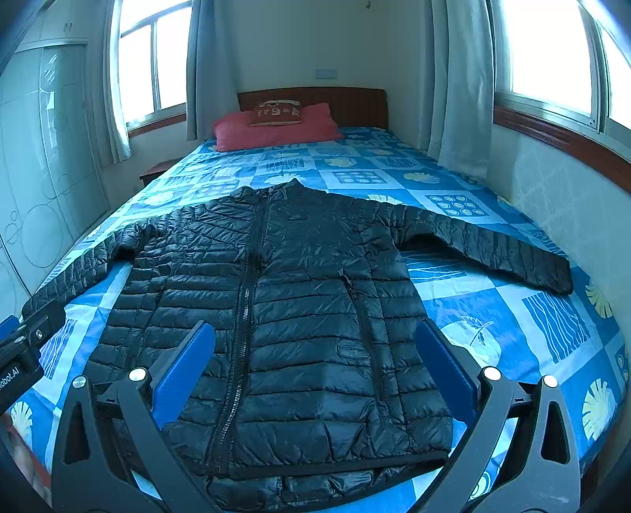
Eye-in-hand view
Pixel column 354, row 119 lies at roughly 154.1 cm from the camera.
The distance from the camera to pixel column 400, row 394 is 22.1 cm.
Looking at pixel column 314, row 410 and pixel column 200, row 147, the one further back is pixel column 200, row 147.
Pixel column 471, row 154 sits 63.0 cm from the camera.
